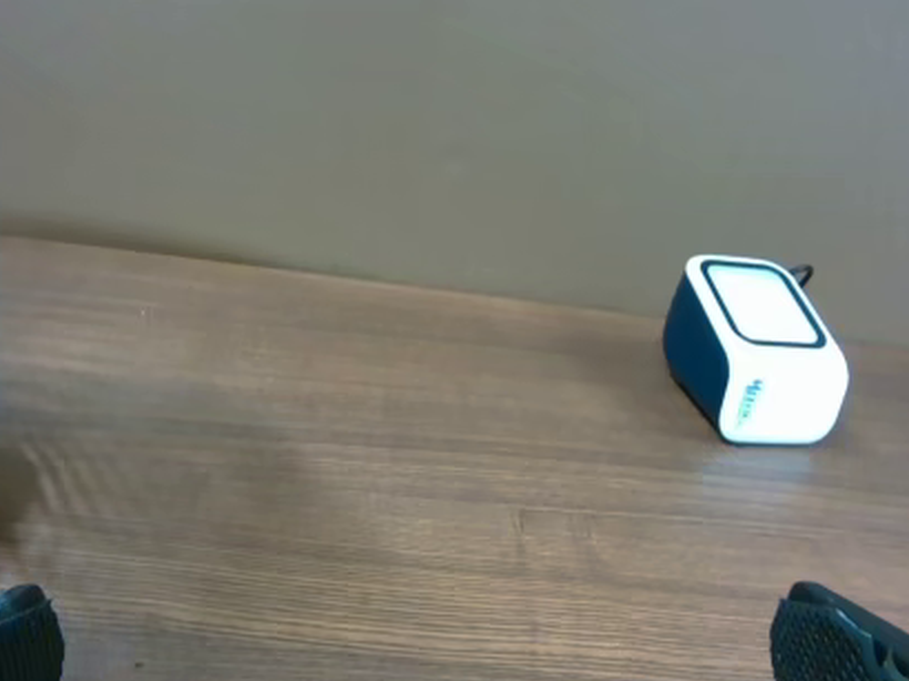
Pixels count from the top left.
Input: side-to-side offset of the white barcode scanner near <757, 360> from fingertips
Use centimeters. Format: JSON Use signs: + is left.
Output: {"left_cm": -21.3}
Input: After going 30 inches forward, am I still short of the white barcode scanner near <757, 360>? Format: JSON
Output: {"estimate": false}
